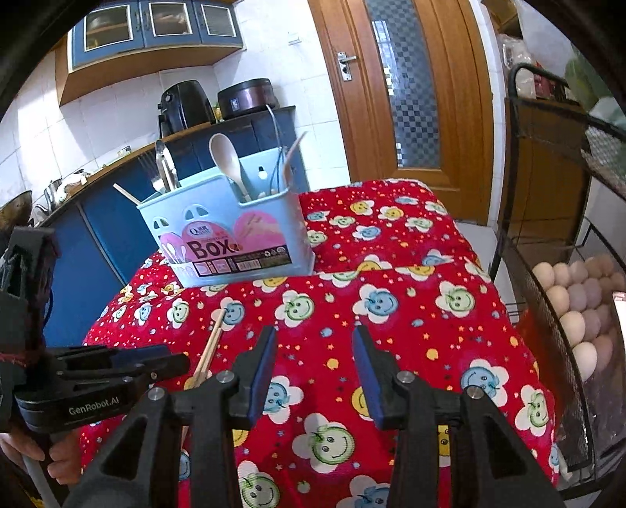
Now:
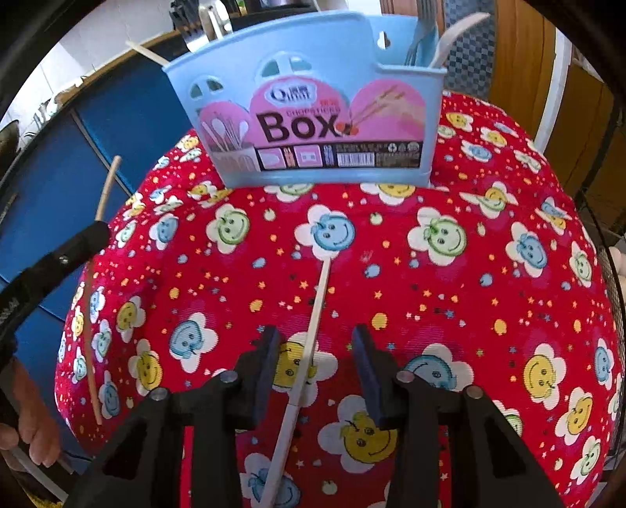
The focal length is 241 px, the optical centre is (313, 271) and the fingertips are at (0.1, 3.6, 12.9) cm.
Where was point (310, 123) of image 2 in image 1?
[215, 246]
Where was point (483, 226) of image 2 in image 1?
[332, 295]
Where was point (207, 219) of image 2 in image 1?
[168, 307]
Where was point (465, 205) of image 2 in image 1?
[319, 283]
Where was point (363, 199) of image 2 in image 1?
[251, 291]
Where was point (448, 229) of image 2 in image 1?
[300, 302]
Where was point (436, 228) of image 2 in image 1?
[293, 303]
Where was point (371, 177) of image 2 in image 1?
[260, 275]
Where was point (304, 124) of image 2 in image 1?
[213, 247]
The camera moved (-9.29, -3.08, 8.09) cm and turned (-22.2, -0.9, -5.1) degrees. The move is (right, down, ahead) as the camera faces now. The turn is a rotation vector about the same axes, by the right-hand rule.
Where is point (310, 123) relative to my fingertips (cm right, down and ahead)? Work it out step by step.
Same point in image 1: (215, 246)
Lens distortion: too large to triangulate
Depth by eye ≈ 13.4 cm
Right of the camera ≈ -0.2 cm
Down from the camera ≈ -9.6 cm
From the fingertips = (right, down, depth) - fingertips = (-0.2, -9.6, 13.4) - (0.1, 3.6, 12.9) = (-0.3, -13.2, 0.5) cm
Is that point where the fingertips would close? no
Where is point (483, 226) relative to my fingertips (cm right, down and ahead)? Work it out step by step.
Same point in image 1: (332, 295)
Lens distortion: too large to triangulate
Depth by eye ≈ 13.1 cm
Right of the camera ≈ 11.5 cm
Down from the camera ≈ -3.0 cm
From the fingertips = (right, down, depth) - fingertips = (11.5, -3.0, 13.1) - (0.1, 3.6, 12.9) = (11.4, -6.6, 0.2) cm
Is that point where the fingertips would close? no
